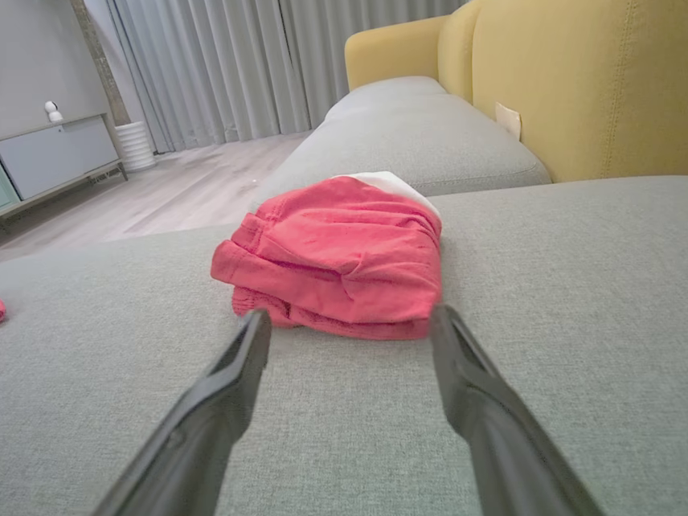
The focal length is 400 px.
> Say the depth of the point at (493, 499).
6.5 centimetres
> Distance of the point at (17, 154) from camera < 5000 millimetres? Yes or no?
Yes
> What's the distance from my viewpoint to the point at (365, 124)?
108.8 centimetres
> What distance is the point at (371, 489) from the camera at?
17.2 centimetres
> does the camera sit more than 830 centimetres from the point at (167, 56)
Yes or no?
No
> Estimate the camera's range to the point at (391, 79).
260.7 centimetres
